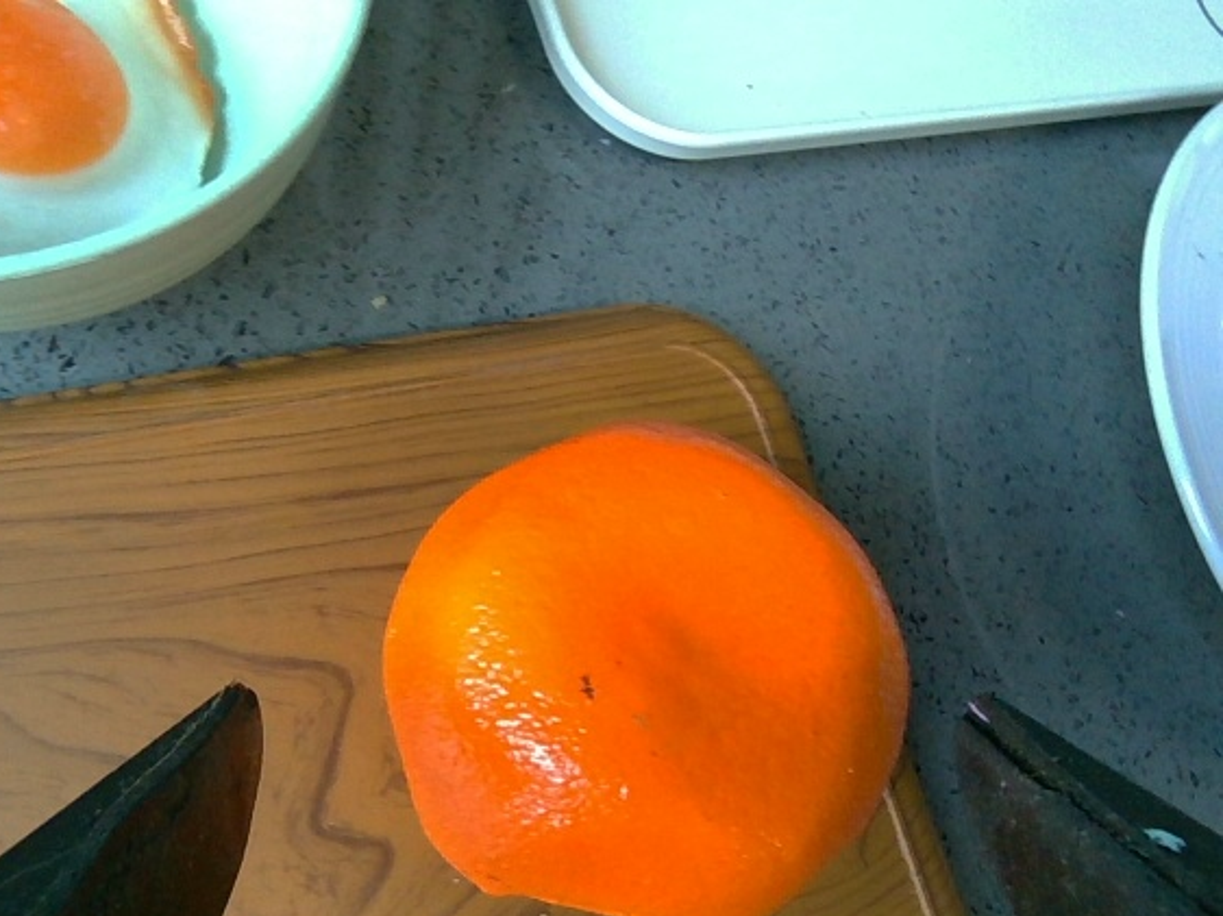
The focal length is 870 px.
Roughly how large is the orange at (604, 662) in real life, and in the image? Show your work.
Actual size ≈ 7.1 cm
Opposite edges: (390, 620), (904, 723)
Size in the image = √((904 - 390)² + (723 - 620)²) = 524 px
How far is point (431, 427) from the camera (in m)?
0.170
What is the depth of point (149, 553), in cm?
15.2
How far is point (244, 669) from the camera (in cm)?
15.1
